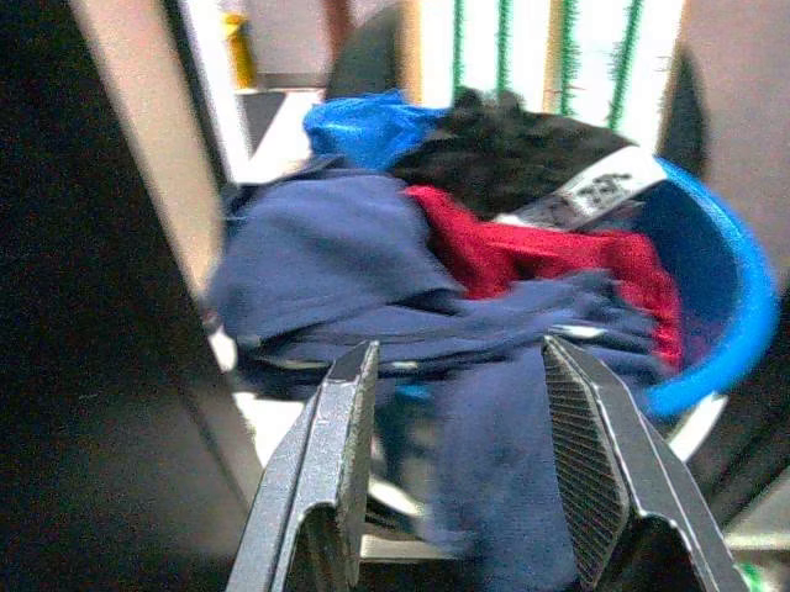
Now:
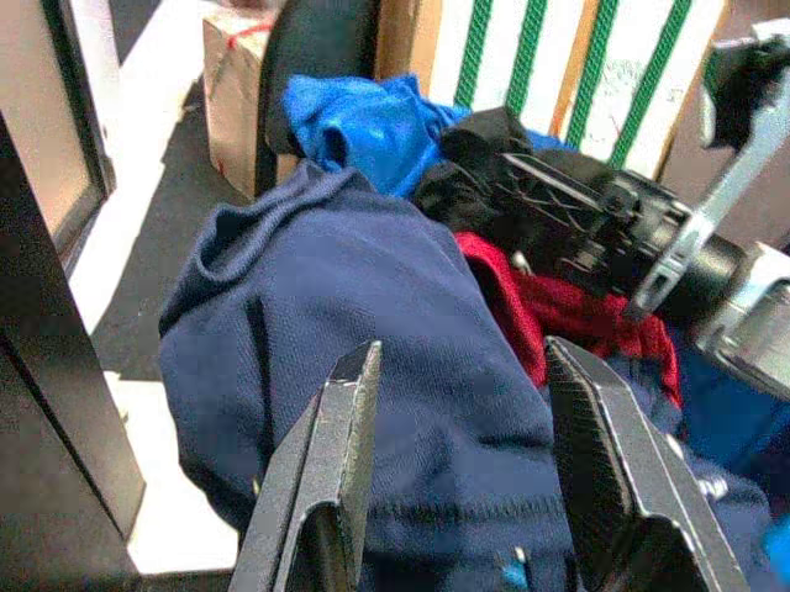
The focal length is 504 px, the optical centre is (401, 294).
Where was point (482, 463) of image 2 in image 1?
[384, 307]
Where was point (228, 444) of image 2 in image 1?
[234, 309]
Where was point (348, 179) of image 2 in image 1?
[334, 160]
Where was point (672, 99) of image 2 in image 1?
[658, 68]
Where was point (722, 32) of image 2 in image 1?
[694, 2]
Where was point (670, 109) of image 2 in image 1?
[658, 78]
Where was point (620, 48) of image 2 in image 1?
[592, 37]
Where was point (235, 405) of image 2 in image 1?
[235, 283]
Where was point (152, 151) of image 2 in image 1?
hidden
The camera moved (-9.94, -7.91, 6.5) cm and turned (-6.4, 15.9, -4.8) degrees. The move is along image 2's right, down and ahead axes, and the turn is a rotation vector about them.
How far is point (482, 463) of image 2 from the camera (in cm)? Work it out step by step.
Match in image 1: (384, 307)
Lens distortion: small
With the camera's turn undone = (384, 307) rotated by (6.4, -15.9, 4.8) degrees = (240, 242)
Parallax in x = 240 - 482 = -242 px
Pixels from centre = 240 - 401 = -161 px
Depth = (focal length * move right - pixels from centre * move ahead) / parallax = (504 * (-9.94) - (-161) * 6.5) / (-242) = (-5009.76 - (-1046.5)) / (-242) = -3963.26 / (-242) = 16.4 cm
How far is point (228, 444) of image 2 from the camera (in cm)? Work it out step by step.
Match in image 1: (234, 309)
Lens distortion: small
With the camera's turn undone = (234, 309) rotated by (6.4, -15.9, 4.8) degrees = (58, 228)
Parallax in y = 228 - 444 = -216 px
Pixels from centre = 228 - 294 = -66 px
Depth = (focal length * move down - pixels from centre * move ahead) / parallax = (504 * (-7.91) - (-66) * 6.5) / (-216) = (-3986.64 - (-429)) / (-216) = -3557.64 / (-216) = 16.5 cm
